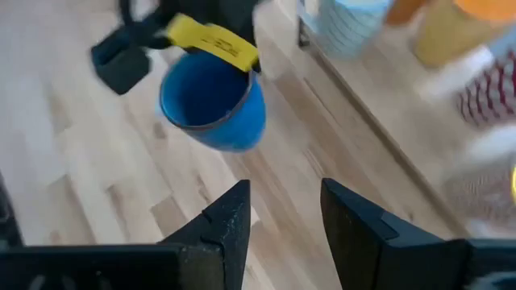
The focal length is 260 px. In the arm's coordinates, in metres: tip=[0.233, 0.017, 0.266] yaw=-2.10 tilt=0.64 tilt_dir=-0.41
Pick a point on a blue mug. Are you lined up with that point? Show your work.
Blue mug: at (212, 104)
Going straight down, the gripper lands at: (288, 211)
Gap right in the image ≈ -0.080 m
Gap up in the image ≈ 0.111 m
Image right, in the arm's axes = (cos(yaw), sin(yaw)) = (cos(-2.10), sin(-2.10)) = (-0.505, -0.863)
Image up, in the arm's axes = (-sin(yaw), cos(yaw)) = (0.863, -0.505)
Move = gap right · image right + gap up · image up = -0.080 · (-0.505, -0.863) + 0.111 · (0.863, -0.505) = (0.136, 0.013) m
Target = tip + move = (0.233, 0.017) + (0.136, 0.013) = (0.369, 0.030) m
Distance to move = √(0.136² + 0.013²) = 0.137 m
Lined up (within 0.02 m)? 0.137 ≥ 0.02, so no
